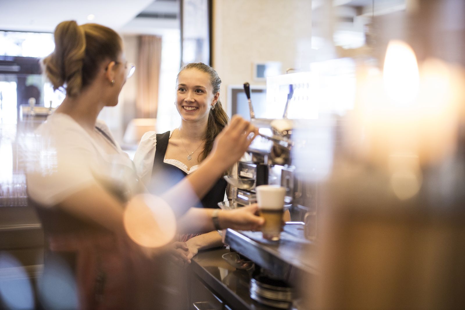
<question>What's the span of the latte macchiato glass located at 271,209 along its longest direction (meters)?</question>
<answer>0.15 m.</answer>
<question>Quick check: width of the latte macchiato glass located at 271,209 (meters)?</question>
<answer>0.07 m.</answer>
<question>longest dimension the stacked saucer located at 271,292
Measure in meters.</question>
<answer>0.12 m.</answer>
